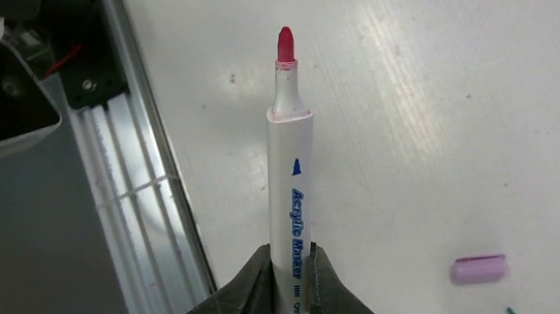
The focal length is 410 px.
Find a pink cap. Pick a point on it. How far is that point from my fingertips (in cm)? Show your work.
Where the fingertips would meet: at (290, 255), depth ≈ 14.9 cm
Pink cap: at (477, 269), depth ≈ 33.6 cm
Ahead = object depth − fingertip depth = 33.6 − 14.9 = 18.7 cm
Right of the fingertips ≈ 14.8 cm
Down from the fingertips ≈ 3.4 cm
Distance = √(ahead² + right² + down²) = √(18.7² + 14.8² + 3.4²) = 24.1 cm
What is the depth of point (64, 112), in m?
0.446
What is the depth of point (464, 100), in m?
0.357
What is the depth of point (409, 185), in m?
0.365
